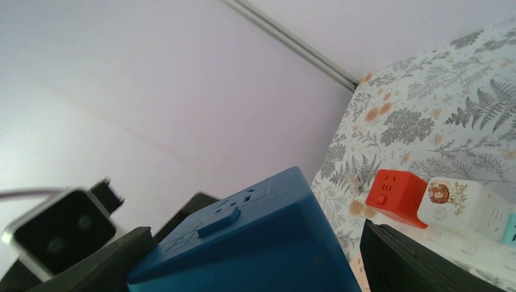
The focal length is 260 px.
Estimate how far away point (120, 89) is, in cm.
63.3
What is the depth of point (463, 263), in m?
0.316
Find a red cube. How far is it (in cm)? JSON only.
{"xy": [397, 193], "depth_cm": 34.4}
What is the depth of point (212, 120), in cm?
69.9
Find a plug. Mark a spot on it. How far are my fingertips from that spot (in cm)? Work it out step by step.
Where the fingertips would meet: at (264, 241), depth ≈ 9.5 cm
Plug: at (463, 208), depth ≈ 26.2 cm
Forward = object depth − fingertip depth = 26.2 − 9.5 = 16.7 cm
Right of the fingertips ≈ 20.5 cm
Down from the fingertips ≈ 2.7 cm
Distance = √(forward² + right² + down²) = √(16.7² + 20.5² + 2.7²) = 26.6 cm
